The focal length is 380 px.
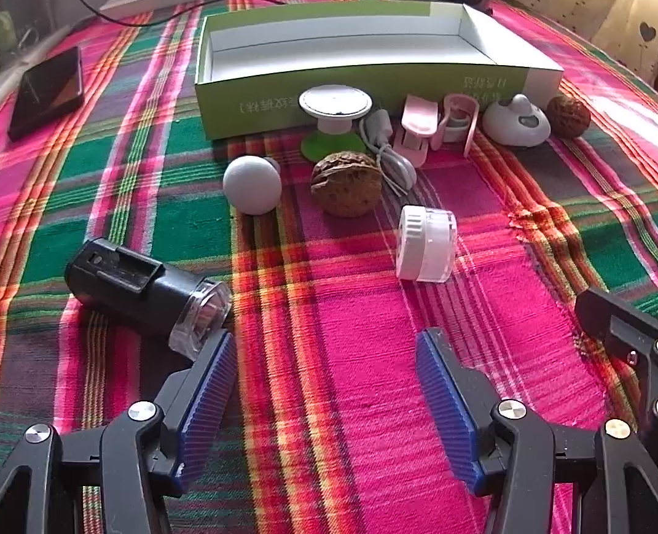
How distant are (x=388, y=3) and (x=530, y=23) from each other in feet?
0.905

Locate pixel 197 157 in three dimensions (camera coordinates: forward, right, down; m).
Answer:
(0.189, -0.071, -0.058)

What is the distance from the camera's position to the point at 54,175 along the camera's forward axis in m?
0.185

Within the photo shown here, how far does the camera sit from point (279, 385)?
11.9 cm

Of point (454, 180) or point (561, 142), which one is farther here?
point (561, 142)

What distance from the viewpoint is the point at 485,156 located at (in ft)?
0.624

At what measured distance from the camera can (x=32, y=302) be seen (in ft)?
0.432

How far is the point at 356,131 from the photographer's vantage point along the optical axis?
0.653ft

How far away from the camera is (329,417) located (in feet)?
0.368

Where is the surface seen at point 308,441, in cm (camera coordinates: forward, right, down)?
(10.8, -0.6, 5.4)

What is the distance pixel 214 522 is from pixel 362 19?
1.154 ft

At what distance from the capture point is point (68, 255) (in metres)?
0.149

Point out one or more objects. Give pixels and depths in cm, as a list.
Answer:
- phone (47, 89): 24.2 cm
- small white jar (426, 243): 12.3 cm
- open green-and-white box (376, 68): 17.7 cm
- black cylinder (145, 292): 11.6 cm
- white oval gadget (515, 120): 18.6 cm
- white ball (253, 185): 14.9 cm

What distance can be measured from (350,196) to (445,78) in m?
0.106

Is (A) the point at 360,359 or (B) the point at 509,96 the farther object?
(B) the point at 509,96

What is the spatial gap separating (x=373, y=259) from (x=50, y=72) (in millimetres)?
369

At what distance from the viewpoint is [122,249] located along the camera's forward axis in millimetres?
127

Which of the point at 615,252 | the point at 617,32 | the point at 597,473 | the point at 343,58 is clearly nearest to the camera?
the point at 597,473
